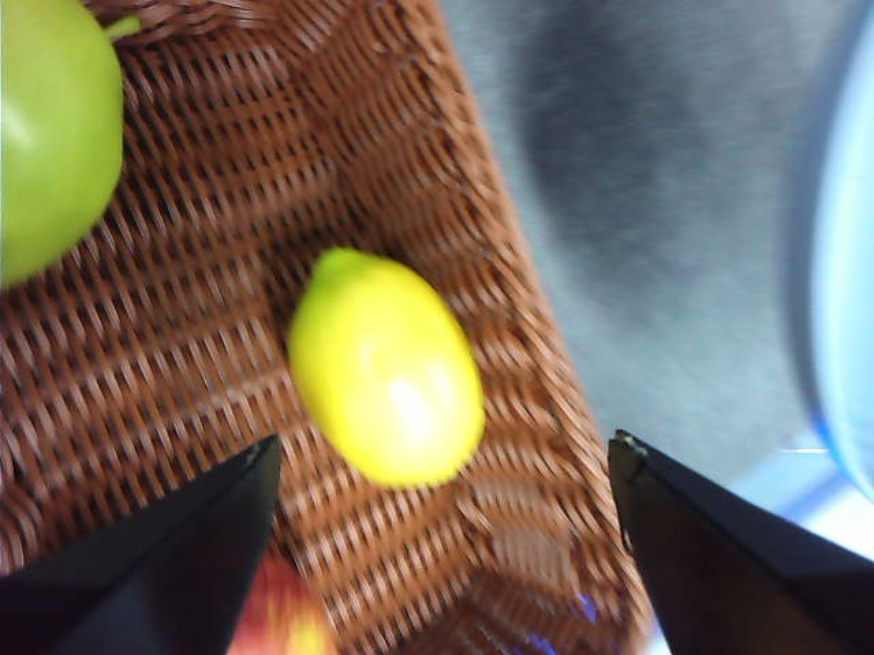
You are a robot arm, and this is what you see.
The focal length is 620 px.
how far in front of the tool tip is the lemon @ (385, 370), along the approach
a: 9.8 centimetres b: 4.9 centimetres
b: 4.9 centimetres

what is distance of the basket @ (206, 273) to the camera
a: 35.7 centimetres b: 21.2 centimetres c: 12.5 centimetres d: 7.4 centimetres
b: 21.2 centimetres

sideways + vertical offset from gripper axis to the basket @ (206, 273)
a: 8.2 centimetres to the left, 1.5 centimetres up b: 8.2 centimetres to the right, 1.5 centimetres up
a: 8.2 centimetres to the left, 1.5 centimetres up

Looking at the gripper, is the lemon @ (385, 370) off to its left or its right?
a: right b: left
b: left

